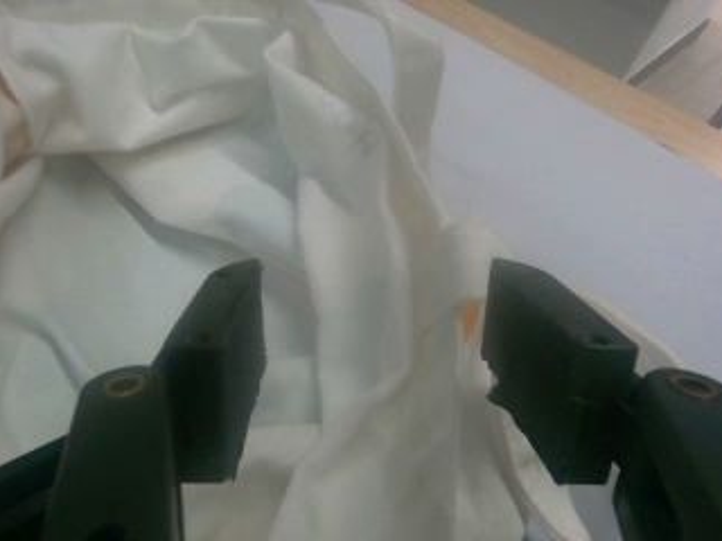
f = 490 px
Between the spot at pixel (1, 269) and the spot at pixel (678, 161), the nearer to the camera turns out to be the spot at pixel (1, 269).
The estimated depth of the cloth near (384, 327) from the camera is 167 mm.
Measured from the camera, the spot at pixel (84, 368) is 177 mm away.
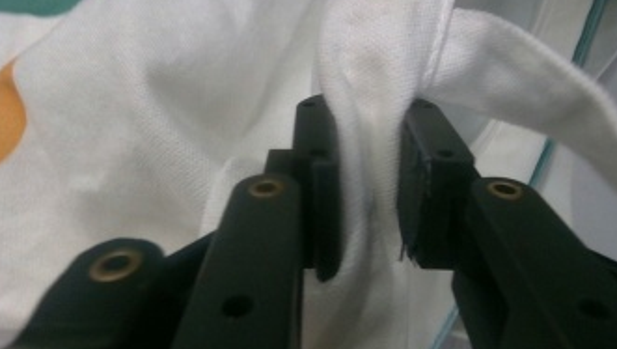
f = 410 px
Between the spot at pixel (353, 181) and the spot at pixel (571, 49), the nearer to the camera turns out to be the spot at pixel (353, 181).
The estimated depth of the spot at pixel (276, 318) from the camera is 54 mm.
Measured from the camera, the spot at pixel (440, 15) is 111 mm away.
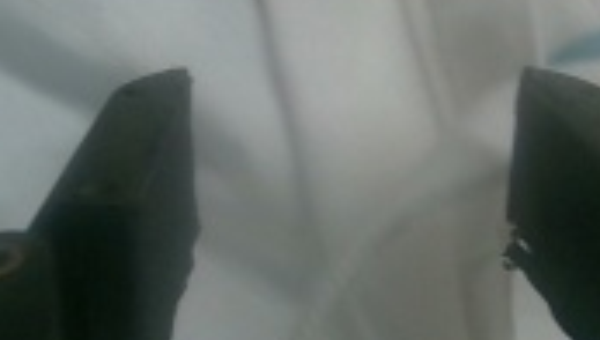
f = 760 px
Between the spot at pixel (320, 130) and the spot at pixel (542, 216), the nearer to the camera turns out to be the spot at pixel (542, 216).
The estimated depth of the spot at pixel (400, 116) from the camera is 179 mm.
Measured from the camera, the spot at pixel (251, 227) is 172 mm away.
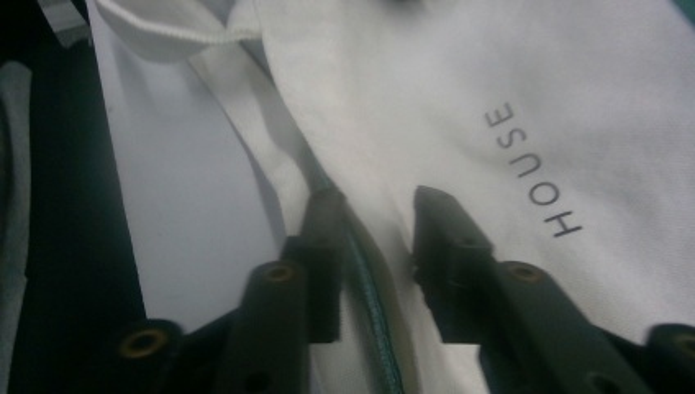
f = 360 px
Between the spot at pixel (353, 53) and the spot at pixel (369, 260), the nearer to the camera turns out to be the spot at pixel (369, 260).
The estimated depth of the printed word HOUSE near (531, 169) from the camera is 143 mm.
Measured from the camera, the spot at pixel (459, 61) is 155 mm away.
